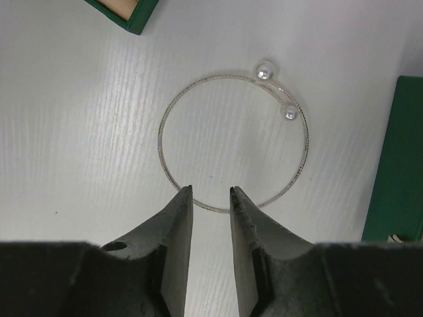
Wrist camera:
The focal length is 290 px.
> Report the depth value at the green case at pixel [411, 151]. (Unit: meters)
The green case at pixel [411, 151] sits 0.173 meters from the camera.
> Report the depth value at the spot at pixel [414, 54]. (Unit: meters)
The spot at pixel [414, 54] sits 0.189 meters from the camera.
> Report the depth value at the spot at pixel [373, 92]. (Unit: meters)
The spot at pixel [373, 92] sits 0.197 meters from the camera.
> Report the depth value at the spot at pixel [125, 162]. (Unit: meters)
The spot at pixel [125, 162] sits 0.226 meters from the camera.
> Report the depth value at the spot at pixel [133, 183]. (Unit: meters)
The spot at pixel [133, 183] sits 0.231 meters from the camera.
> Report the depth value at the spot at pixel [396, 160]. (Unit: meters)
The spot at pixel [396, 160] sits 0.188 meters from the camera.
